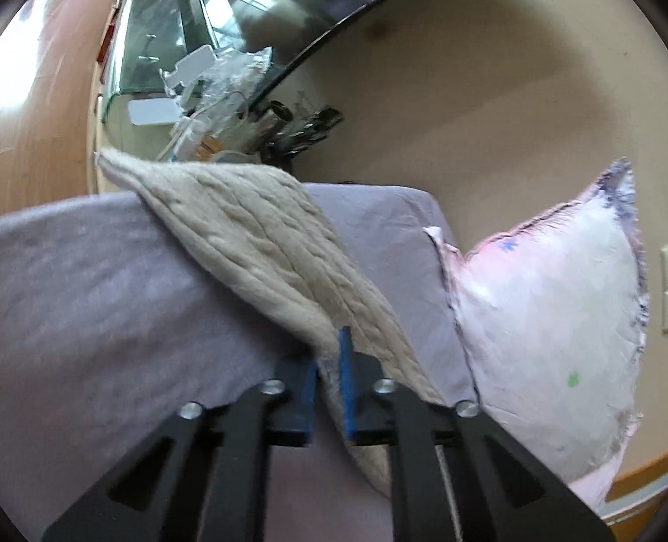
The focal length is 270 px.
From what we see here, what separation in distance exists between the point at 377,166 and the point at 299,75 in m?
0.343

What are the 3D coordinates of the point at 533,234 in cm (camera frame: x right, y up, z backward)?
(27.2, 5.0, -29.2)

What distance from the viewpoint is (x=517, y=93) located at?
12.09 inches

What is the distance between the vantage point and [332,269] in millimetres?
117

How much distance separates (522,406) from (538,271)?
0.163m

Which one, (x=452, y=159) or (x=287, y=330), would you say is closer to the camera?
(x=287, y=330)

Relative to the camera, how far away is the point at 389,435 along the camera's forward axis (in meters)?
0.064

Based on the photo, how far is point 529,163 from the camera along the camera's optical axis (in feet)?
1.133

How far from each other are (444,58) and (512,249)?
38.0cm

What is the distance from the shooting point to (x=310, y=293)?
0.108 meters

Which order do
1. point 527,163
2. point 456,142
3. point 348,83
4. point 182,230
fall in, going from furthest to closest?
point 348,83 > point 456,142 > point 527,163 > point 182,230

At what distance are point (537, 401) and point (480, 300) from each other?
0.498 ft

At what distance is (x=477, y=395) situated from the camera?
0.837ft

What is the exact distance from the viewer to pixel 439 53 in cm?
36.1

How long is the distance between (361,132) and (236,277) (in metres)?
0.532

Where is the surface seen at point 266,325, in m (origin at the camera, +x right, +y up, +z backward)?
(-0.025, -0.020, -0.095)

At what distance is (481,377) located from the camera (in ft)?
0.878

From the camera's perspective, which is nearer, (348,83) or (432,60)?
(432,60)

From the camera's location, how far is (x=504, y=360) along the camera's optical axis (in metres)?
0.252

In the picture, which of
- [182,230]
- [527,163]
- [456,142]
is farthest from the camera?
[456,142]

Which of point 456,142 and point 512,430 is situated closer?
point 512,430

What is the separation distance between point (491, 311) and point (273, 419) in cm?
28.1

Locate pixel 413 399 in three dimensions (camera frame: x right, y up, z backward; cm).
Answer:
(2.3, -3.7, -6.9)
